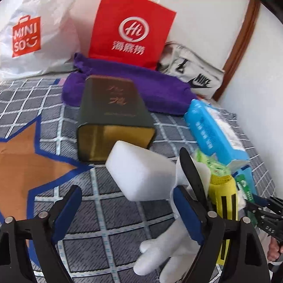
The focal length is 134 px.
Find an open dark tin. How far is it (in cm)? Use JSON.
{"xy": [113, 113], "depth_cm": 12.4}
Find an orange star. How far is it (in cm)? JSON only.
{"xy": [14, 170], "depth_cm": 11.3}
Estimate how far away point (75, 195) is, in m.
0.09
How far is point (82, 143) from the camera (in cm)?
12.6
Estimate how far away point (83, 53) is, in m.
0.32
